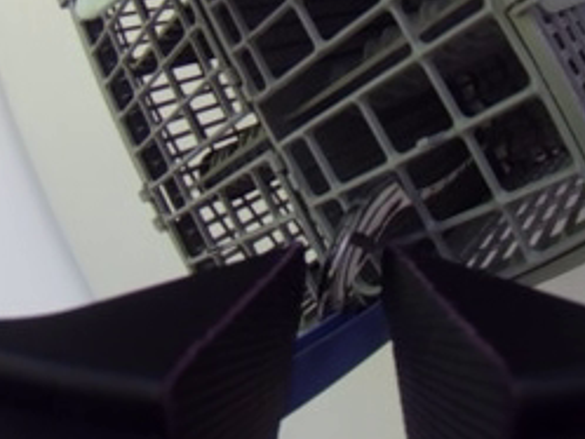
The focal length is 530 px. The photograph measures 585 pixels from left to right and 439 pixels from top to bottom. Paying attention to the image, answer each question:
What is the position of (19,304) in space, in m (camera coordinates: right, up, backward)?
(-0.331, -0.115, -0.587)

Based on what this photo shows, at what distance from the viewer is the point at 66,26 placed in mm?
439

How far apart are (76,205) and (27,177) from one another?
143 millimetres

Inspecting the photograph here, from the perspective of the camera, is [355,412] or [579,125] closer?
[579,125]

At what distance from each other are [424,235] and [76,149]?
0.465 meters

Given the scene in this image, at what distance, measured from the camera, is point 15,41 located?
542mm

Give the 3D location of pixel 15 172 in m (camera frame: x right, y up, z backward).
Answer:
(-0.363, 0.047, -0.629)

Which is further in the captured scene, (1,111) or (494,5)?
(1,111)

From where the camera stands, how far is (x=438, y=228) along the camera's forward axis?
117 mm

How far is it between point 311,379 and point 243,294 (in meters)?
0.047

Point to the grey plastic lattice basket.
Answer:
(402, 43)

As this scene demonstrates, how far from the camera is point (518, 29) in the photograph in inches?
3.45

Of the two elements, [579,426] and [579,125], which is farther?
[579,125]

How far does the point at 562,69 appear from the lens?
90 mm

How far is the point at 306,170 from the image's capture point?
0.141 m

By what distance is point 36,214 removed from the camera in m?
0.634

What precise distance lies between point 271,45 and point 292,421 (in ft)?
1.205

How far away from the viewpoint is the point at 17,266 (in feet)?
1.970
